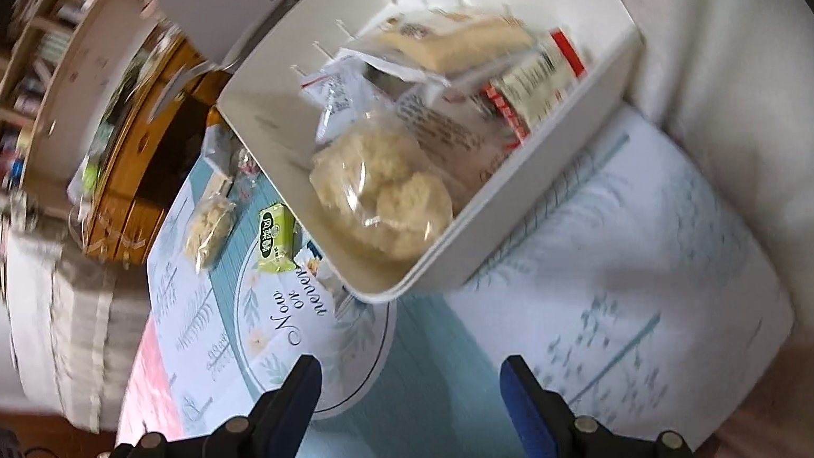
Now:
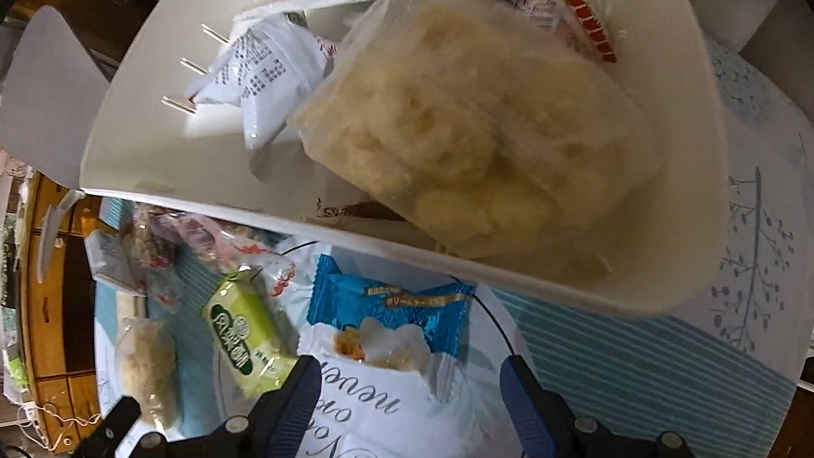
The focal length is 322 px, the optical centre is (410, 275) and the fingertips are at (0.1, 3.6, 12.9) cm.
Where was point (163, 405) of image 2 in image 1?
[208, 252]
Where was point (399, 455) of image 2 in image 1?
[310, 341]
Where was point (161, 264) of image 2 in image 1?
[250, 171]
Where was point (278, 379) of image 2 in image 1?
[279, 267]
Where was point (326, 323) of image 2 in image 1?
[311, 250]
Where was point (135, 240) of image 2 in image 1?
[240, 149]
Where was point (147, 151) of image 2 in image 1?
[270, 96]
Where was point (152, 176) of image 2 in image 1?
[268, 114]
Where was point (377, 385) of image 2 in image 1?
[321, 296]
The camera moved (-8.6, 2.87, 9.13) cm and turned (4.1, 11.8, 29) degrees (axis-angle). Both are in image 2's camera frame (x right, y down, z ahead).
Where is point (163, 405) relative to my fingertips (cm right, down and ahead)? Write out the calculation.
Same point in image 1: (208, 252)
Lens distortion: too large to triangulate
Estimated depth ≈ 18.1 cm
Right of the camera ≈ -19.3 cm
Down from the camera ≈ 10.2 cm
From the fingertips = (right, down, depth) − fingertips = (-19.3, 10.2, 18.1) − (0.1, 3.6, 12.9) = (-19.4, 6.6, 5.2) cm
Would closing now pinch that exact spot? no
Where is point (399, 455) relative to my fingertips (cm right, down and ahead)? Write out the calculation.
Same point in image 1: (310, 341)
Lens distortion: noticeable, but triangulation still works here
Without the rotation = (310, 341) rotated by (-4.1, -11.8, -29) degrees = (288, 433)
Disparity in x = 288 − 399 = -111 px
Pixels from centre = 288 − 410 = -122 px
Depth = (focal length × move right − pixels from centre × move ahead) / disparity = (322 × (-8.6) − (-122) × 9.13) / (-111) = (-2769.2 − (-1113.86)) / (-111) = -1655.34 / (-111) = 14.9 cm
Right of the camera ≈ -0.6 cm
Down from the camera ≈ 9.3 cm
From the fingertips = (right, down, depth) − fingertips = (-0.6, 9.3, 14.9) − (0.1, 3.6, 12.9) = (-0.7, 5.7, 2.0) cm
Would closing now pinch that exact spot? no
